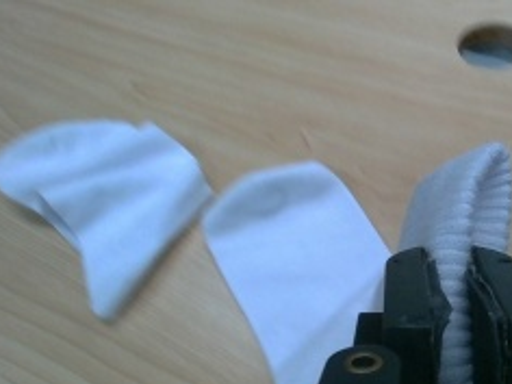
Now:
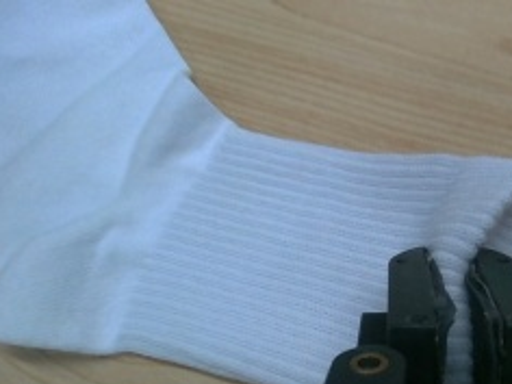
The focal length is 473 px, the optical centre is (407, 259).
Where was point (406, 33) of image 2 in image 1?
out of view
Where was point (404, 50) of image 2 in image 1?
out of view
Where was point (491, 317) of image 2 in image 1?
on the gripper
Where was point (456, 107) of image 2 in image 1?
out of view
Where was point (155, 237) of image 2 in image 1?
out of view
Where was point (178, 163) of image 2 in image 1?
out of view
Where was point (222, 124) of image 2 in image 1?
out of view
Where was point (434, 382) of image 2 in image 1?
on the gripper
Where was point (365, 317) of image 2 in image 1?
on the gripper
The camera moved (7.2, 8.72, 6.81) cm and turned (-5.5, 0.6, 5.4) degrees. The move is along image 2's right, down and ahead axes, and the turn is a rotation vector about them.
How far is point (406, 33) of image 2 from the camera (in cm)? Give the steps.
Match in image 1: out of view, so can't triangulate
Depth ≈ 16.5 cm
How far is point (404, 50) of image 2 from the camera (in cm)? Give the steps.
Match in image 1: out of view, so can't triangulate
Depth ≈ 16.1 cm
